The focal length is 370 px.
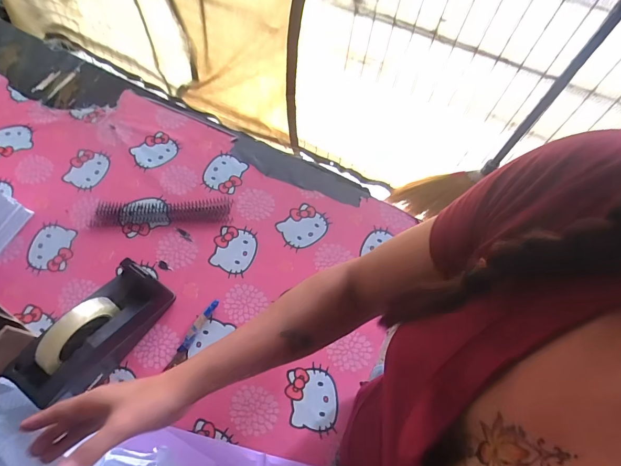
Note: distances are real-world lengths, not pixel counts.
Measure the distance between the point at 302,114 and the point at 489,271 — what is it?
141.4 cm

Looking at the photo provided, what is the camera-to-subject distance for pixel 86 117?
2.359ft

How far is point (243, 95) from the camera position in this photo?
5.167 ft

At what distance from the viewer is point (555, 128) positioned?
1.134 metres

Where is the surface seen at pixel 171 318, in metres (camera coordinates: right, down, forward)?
(-0.217, 0.132, 0.559)

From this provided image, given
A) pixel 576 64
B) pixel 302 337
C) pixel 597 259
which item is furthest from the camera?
pixel 576 64

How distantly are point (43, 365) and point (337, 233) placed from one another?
467 millimetres

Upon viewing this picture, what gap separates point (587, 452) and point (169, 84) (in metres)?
1.956

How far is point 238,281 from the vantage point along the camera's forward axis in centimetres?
60.2

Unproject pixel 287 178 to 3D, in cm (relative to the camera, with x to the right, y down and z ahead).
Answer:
(-4.6, -10.4, 70.2)

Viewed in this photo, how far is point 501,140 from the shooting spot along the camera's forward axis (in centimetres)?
124.8

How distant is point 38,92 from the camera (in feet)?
2.442

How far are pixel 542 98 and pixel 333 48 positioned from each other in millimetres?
619

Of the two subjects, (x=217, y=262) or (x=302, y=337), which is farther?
(x=217, y=262)

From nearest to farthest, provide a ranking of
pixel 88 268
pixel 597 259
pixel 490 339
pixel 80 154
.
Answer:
1. pixel 597 259
2. pixel 490 339
3. pixel 88 268
4. pixel 80 154

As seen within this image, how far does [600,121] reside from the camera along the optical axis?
105.0cm

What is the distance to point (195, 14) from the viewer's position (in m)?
1.322

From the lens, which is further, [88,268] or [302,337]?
[88,268]

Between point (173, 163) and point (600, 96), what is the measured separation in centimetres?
106.8

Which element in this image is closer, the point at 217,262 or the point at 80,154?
the point at 217,262

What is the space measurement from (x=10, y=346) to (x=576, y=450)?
610mm

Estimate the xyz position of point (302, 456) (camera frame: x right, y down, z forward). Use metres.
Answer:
(-0.013, 0.302, 0.505)

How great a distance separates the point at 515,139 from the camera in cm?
119.2
